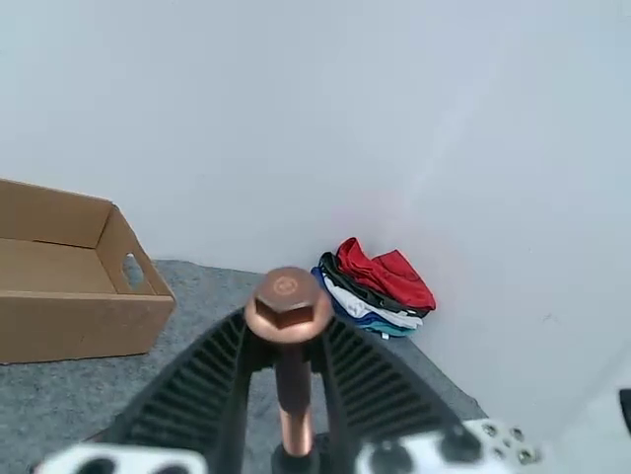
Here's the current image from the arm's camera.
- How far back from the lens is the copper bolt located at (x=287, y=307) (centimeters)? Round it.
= 11
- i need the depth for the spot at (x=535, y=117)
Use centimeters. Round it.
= 71
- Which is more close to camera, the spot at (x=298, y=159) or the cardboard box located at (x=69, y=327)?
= cardboard box located at (x=69, y=327)
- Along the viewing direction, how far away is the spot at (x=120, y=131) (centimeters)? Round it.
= 51
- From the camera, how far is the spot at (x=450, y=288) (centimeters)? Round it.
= 78
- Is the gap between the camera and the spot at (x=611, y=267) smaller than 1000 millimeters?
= Yes.
